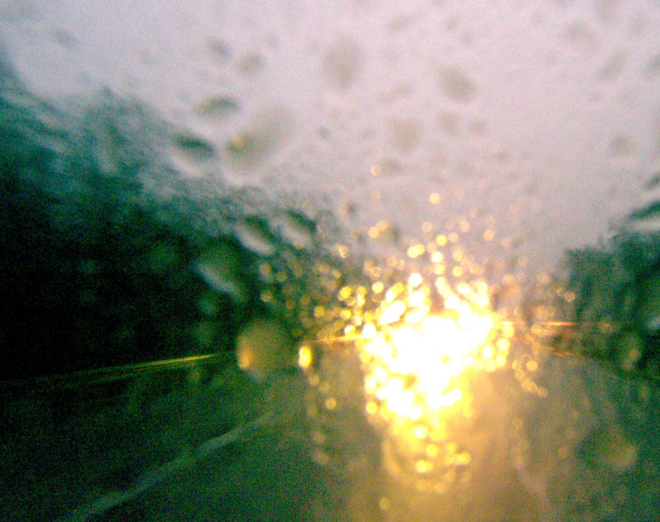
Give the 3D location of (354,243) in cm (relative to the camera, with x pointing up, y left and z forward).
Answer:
(247, -422, 7315)

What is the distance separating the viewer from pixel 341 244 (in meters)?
75.5

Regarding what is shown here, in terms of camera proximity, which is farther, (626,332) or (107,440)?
(626,332)

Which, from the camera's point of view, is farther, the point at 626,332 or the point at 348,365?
the point at 348,365

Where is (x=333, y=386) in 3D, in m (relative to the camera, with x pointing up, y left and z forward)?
(-3.35, -0.14, 12.81)

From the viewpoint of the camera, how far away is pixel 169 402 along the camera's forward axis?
38.9ft

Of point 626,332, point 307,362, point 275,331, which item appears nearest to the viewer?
point 626,332

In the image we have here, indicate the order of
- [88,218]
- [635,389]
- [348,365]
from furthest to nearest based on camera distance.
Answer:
[88,218], [348,365], [635,389]

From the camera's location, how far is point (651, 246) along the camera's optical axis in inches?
2640

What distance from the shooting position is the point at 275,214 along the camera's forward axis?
202ft

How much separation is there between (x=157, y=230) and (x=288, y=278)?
3717 cm

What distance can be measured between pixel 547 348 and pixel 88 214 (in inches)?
1355

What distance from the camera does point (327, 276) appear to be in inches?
2833

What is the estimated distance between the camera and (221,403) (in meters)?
11.2

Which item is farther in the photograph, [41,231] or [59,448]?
[41,231]

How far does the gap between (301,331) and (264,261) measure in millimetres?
19287

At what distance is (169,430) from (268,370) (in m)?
9.78

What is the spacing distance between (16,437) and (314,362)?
13334 mm

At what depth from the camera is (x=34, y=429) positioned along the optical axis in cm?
951

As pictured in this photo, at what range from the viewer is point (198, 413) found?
395 inches

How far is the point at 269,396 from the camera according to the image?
11940mm

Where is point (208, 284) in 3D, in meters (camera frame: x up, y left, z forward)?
(-1.38, 5.92, 27.44)

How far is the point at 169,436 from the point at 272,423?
1.55 meters
